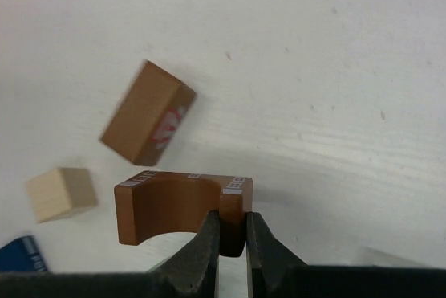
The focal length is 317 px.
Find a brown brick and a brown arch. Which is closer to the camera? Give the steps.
Brown brick: at (148, 112), depth ≈ 19.0 cm
Brown arch: at (169, 209), depth ≈ 15.9 cm
Compare the depths: 15.9 < 19.0
Closer to the camera: brown arch
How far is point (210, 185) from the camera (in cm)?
15.4
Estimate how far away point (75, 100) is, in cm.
23.3
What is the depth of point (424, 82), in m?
0.18
